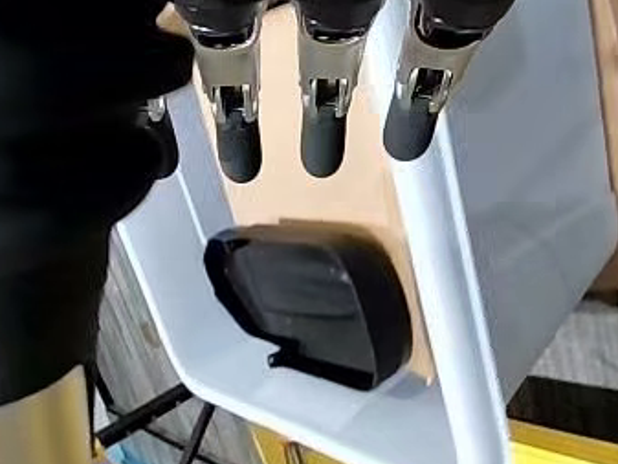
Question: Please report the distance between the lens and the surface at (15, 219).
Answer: 5.3 centimeters

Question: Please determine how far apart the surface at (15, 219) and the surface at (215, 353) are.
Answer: 52.8 centimeters

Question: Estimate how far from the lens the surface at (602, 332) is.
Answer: 71.9 centimeters

